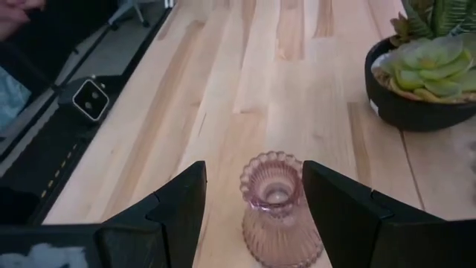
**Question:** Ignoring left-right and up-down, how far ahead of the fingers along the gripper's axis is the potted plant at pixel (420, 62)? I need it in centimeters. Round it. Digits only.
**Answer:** 9

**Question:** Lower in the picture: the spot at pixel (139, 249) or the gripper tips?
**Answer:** the spot at pixel (139, 249)

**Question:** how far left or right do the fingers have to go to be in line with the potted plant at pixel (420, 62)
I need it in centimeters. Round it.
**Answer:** 13 to the right

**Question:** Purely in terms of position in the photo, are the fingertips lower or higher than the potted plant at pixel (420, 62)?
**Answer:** lower

